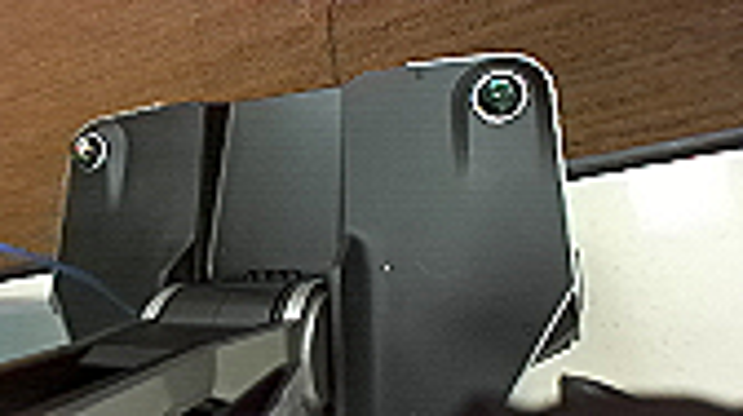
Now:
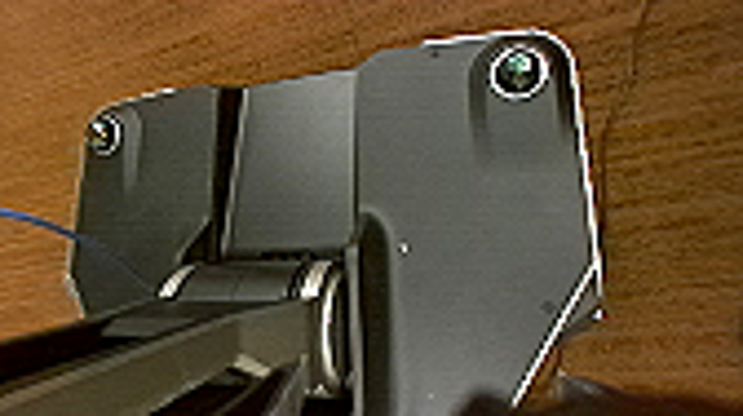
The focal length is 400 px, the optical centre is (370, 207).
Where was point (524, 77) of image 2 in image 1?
[505, 99]
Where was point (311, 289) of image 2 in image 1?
[293, 312]
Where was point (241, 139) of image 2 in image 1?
[228, 154]
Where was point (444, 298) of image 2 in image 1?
[427, 319]
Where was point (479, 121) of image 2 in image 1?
[462, 144]
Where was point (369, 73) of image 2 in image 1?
[354, 92]
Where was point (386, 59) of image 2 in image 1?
[371, 80]
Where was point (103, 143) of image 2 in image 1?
[88, 160]
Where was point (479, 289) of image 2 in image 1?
[462, 310]
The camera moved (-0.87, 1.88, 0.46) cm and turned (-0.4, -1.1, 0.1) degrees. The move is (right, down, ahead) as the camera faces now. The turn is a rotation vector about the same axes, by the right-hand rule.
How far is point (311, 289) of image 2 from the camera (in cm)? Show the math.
In image 1: (293, 312)
Lens distortion: small
Without the rotation = (293, 312) rotated by (0.4, 1.1, -0.1) degrees = (301, 309)
Parallax in y = 309 - 289 = 20 px
Pixels from centre = 309 - 207 = 102 px
Depth = (focal length * move down - pixels from centre * move ahead) / parallax = (400 * 1.88 - 102 * 0.46) / 20 = (752 - 46.92) / 20 = 705.08 / 20 = 35.3 cm
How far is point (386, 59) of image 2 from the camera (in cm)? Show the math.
In image 1: (371, 80)
Lens distortion: small
Without the rotation = (371, 80) rotated by (0.4, 1.1, -0.1) degrees = (378, 77)
Parallax in y = 77 - 59 = 18 px
Pixels from centre = 77 - 207 = -130 px
Depth = (focal length * move down - pixels from centre * move ahead) / parallax = (400 * 1.88 - (-130) * 0.46) / 18 = (752 - (-59.8)) / 18 = 811.8 / 18 = 45.1 cm
